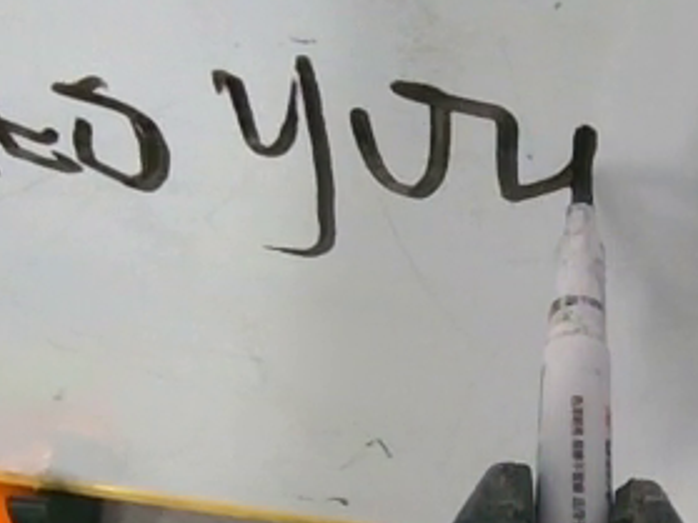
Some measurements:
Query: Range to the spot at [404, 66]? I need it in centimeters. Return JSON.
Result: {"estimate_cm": 17.3}
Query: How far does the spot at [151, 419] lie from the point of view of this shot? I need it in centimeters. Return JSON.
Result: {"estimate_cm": 29.9}
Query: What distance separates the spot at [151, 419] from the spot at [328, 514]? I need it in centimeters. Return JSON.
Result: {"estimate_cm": 5.8}
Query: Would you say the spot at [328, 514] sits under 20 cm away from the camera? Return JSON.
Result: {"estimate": false}
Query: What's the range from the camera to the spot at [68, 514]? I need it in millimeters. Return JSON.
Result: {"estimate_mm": 350}
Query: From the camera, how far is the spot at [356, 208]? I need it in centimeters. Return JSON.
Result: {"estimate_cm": 20.4}
